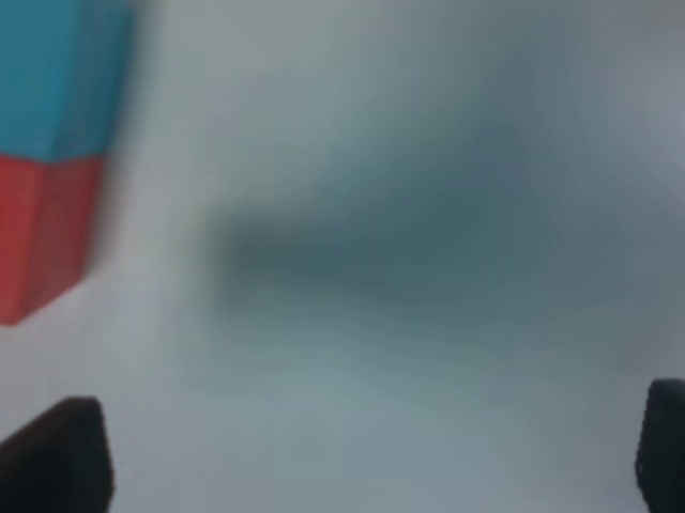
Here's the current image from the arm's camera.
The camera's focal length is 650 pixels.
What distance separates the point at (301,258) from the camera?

18.8 centimetres

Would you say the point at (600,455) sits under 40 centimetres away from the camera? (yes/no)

yes

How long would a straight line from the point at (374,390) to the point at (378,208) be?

5.4 centimetres

